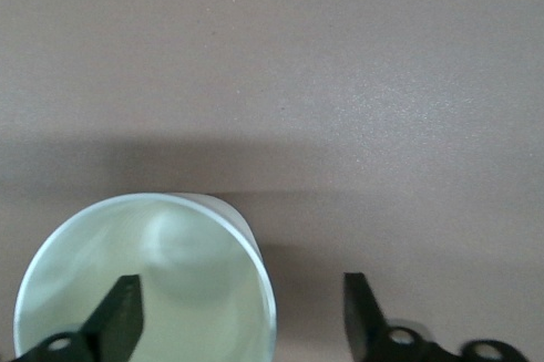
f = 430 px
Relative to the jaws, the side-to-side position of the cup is 1.7 centimetres to the left.
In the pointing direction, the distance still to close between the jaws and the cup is 1.8 centimetres.
